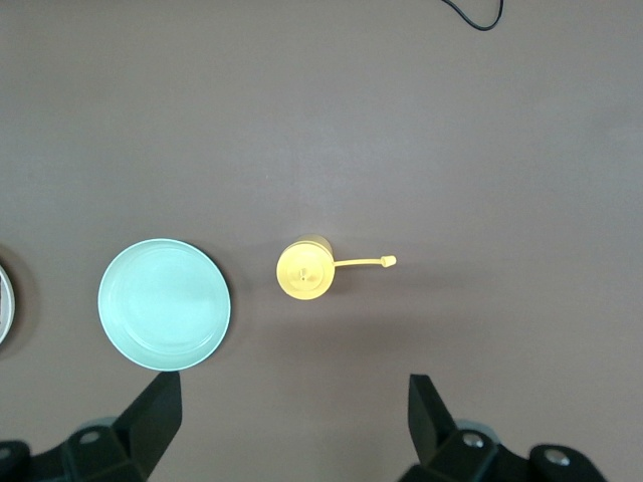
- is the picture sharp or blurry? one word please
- sharp
- Report the point-to-point distance between the point at <304, 269> and the point at <153, 332>. (in inches) Answer in JSON.
- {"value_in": 12.7}
- Roughly how far is the point at <598, 313> from the point at <117, 36> in the actual scene? (in inches) Answer in JSON.
- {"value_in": 32.3}
- Check which of the point at <359, 322> and the point at <304, 269> is farther from the camera. Answer in JSON.
- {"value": "point at <359, 322>"}
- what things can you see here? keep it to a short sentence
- there's a pale turquoise round dish or lid, a yellow round item with a thin arm, part of a white round object, a bit of dark cable and two black gripper fingers.
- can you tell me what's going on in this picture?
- a black two-fingered gripper is over a plain grey surface with a few round items on it, including a light turquoise disc and a yellow one with a thin arm sticking out.
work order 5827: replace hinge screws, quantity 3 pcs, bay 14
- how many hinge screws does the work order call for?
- it calls for 3 pcs.
